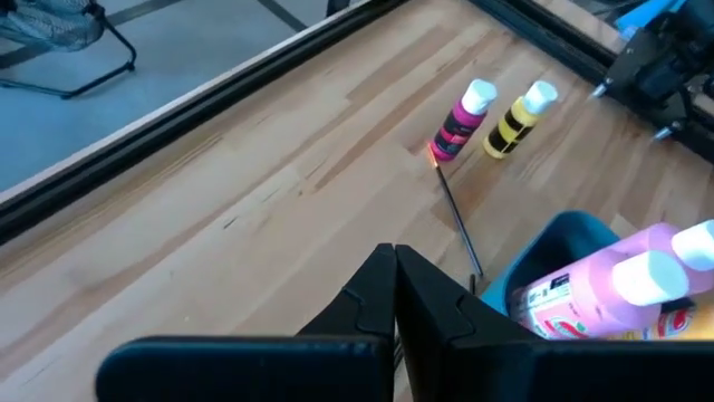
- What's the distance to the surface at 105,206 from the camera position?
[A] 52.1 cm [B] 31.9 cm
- [B]
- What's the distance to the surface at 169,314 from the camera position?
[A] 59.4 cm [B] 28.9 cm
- [B]
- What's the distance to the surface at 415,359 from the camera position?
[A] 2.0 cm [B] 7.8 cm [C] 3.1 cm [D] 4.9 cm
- [B]
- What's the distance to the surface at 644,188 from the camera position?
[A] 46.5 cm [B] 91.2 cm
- [A]
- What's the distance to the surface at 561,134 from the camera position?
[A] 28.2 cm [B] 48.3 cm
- [B]
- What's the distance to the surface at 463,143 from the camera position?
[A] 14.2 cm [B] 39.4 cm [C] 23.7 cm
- [B]
